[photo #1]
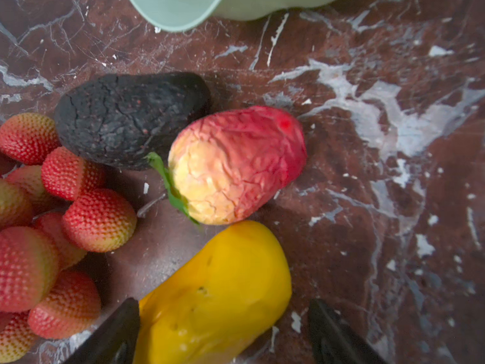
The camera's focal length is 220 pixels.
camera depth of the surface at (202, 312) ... 8.4cm.
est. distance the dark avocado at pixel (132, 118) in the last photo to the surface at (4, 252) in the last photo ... 8.3cm.
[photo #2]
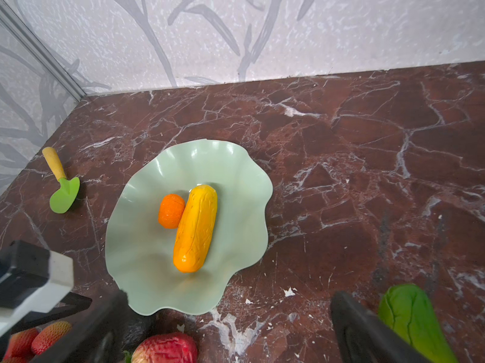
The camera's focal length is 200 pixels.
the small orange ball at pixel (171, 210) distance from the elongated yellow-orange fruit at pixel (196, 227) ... 5.4cm.
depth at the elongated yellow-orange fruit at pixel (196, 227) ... 26.5cm.
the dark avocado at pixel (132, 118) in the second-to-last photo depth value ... 10.1cm.
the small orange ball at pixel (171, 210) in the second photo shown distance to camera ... 29.1cm.
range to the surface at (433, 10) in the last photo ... 35.4cm.
